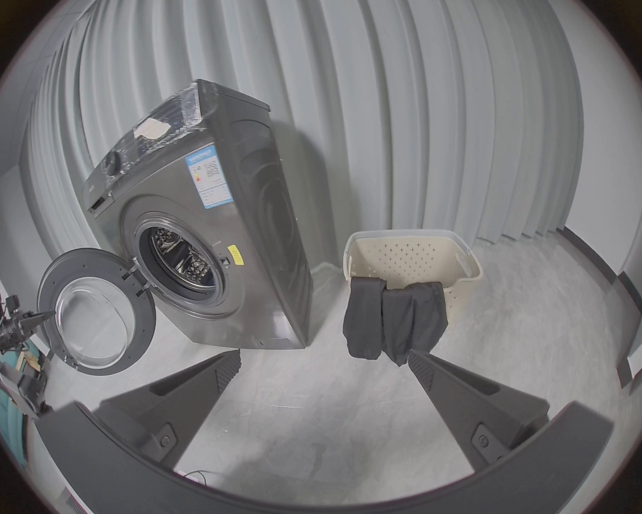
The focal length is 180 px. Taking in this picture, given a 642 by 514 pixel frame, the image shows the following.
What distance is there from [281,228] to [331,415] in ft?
2.038

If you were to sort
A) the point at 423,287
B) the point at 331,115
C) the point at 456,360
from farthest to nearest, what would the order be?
the point at 331,115, the point at 456,360, the point at 423,287

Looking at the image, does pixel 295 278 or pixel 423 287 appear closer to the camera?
pixel 423 287

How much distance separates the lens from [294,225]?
705 mm

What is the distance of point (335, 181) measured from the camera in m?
0.780

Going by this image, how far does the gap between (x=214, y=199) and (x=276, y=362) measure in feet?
2.050

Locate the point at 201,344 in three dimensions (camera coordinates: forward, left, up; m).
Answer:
(0.741, 0.596, -0.432)

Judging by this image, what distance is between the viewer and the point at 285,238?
22.87 inches

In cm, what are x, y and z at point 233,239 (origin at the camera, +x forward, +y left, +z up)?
(37.1, 19.1, 4.0)

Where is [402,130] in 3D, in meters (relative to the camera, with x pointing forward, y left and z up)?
(0.653, -0.355, 0.555)

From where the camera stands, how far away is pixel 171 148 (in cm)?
24.9

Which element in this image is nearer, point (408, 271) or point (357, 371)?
point (357, 371)

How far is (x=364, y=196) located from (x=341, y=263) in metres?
0.387

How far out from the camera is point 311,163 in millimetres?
763

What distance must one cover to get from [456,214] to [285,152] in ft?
3.068

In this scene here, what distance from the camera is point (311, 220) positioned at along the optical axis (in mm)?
938

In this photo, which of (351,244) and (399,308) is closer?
(399,308)

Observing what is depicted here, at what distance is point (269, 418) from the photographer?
46.6cm

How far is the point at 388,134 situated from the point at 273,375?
1.091 m

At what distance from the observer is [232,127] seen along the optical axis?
0.982ft

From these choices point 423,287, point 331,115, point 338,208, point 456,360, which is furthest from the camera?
point 338,208

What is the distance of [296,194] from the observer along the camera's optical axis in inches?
32.59

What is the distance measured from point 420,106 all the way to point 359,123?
28.4 centimetres
